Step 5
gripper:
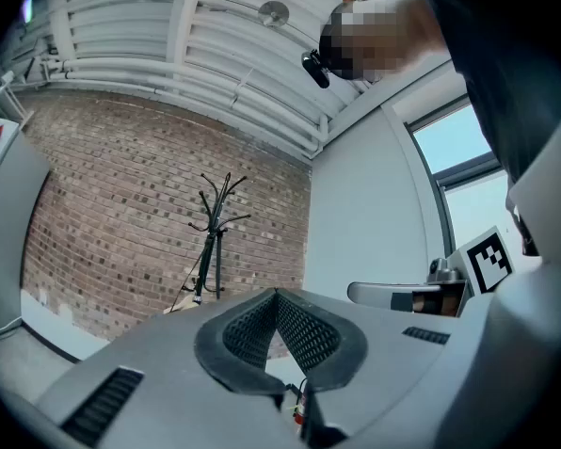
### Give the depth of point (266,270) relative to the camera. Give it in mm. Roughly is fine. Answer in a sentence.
It's about 1202 millimetres away.

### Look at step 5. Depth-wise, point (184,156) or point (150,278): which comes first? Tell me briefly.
Point (150,278).

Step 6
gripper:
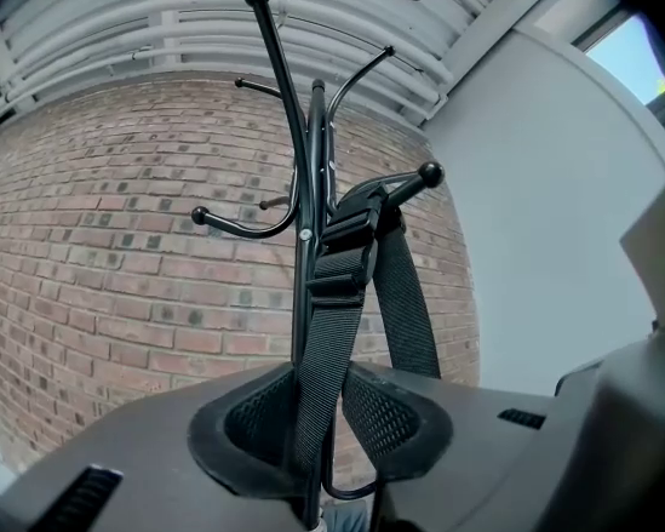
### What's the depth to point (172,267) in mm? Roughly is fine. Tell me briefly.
358 millimetres or so.

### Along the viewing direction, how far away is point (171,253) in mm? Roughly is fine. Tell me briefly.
364 millimetres from the camera.

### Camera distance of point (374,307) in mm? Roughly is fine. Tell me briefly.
Depth: 553 millimetres.

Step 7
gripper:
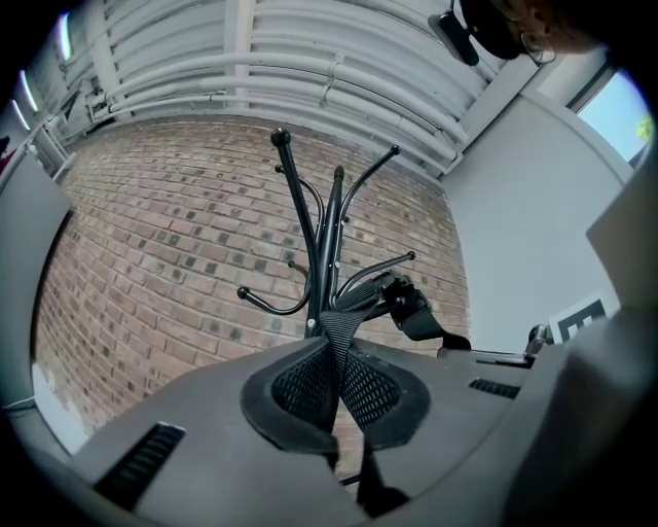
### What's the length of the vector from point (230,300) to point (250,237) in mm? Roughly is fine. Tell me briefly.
Just about 232 millimetres.

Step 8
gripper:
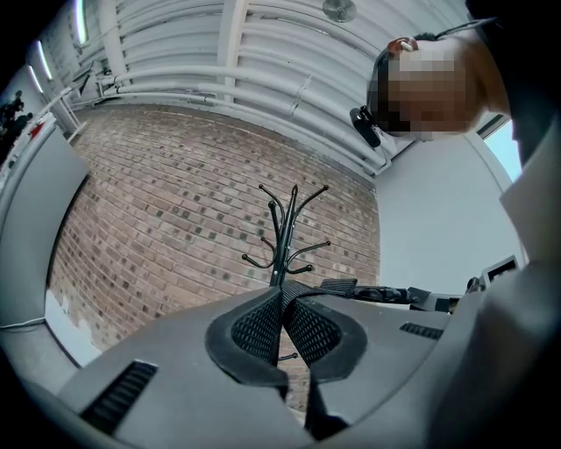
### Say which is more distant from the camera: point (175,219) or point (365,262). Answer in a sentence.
Point (365,262) is the more distant one.

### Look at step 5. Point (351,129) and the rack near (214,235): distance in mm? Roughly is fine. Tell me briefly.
Straight line: 1768 millimetres.

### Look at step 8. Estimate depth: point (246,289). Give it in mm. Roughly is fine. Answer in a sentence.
Its depth is about 644 millimetres.

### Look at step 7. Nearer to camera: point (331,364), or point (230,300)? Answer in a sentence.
It's point (331,364).

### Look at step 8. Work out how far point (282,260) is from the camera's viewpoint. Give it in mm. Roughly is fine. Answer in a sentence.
That's 448 millimetres.

